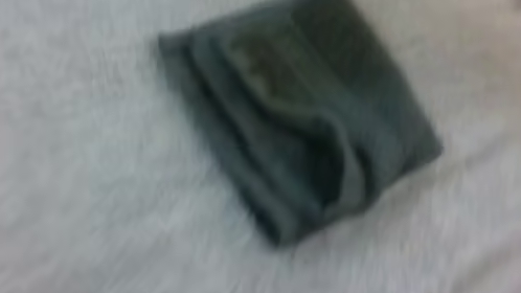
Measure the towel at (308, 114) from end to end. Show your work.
Actual size ≈ 14.7 cm
Edge pixels: (244, 11), (366, 208)
Apparent size = √((366 − 244)² + (208 − 11)²) = 232 px
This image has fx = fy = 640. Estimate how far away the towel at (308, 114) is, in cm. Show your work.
Distance = focal length × actual size / apparent size = 640 × 14.7 / 232 = 40.6 cm
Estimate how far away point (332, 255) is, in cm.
37.8
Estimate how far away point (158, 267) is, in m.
0.32
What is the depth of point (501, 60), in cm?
54.1
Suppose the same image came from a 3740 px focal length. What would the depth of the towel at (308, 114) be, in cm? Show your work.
Distance = focal length × actual size / apparent size = 3740 × 14.7 / 232 = 237.0 cm
